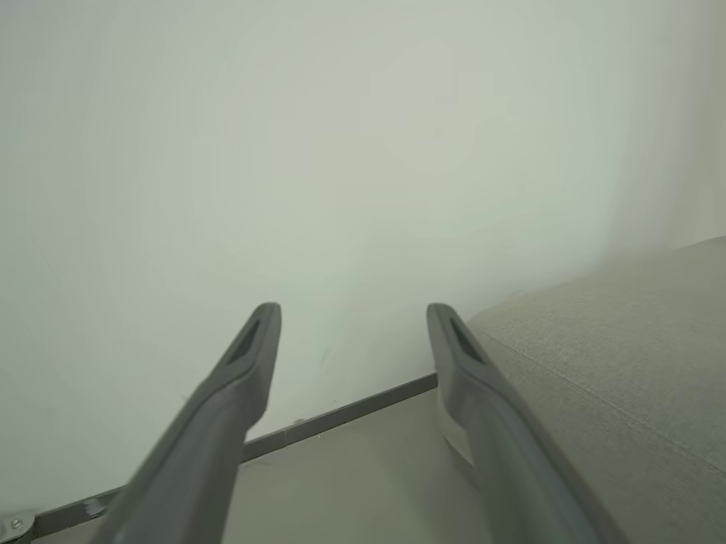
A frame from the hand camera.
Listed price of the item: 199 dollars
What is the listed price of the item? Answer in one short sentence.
The listed price is 199 dollars.
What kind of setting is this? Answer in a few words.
Indoors, by a plain pale wall
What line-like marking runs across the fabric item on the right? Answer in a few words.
A stitched seam
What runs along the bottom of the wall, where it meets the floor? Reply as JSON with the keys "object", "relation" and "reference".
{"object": "dark grey baseboard strip", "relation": "along the bottom of", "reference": "wall"}
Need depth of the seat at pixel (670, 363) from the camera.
44.7 cm.
